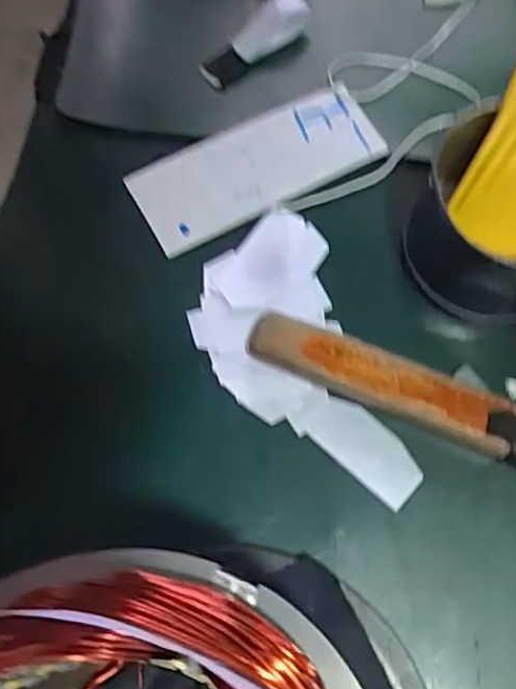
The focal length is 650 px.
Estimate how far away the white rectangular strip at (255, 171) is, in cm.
39.8
